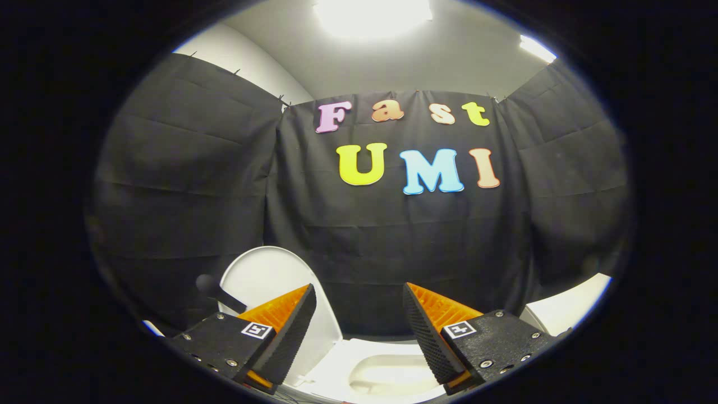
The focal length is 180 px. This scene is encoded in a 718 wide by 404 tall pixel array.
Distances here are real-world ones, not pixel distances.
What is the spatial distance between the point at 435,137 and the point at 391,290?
1.15 metres

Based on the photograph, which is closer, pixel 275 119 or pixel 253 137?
pixel 253 137

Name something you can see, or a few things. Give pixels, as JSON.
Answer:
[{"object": "toilet lid", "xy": [269, 275]}, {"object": "white ledge", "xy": [572, 306]}, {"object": "bright lamp", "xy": [373, 14]}]

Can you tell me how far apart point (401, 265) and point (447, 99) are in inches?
57.09

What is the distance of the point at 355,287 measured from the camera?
101.7cm

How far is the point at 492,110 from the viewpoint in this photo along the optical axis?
3.227ft

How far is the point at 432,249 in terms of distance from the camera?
3.159ft

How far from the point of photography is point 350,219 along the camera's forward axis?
1075mm

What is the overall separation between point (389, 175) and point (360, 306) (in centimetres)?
97.2

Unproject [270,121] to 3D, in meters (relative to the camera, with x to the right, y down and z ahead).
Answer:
(-0.732, -0.744, 1.121)

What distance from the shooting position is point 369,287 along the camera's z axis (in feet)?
3.29

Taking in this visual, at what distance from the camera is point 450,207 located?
975 millimetres

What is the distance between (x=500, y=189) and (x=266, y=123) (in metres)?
1.73

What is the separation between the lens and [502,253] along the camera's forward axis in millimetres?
860

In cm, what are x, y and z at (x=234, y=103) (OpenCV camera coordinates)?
(-86.3, -77.4, 76.0)

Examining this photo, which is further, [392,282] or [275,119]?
[275,119]

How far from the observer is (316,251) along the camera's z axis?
1.08m
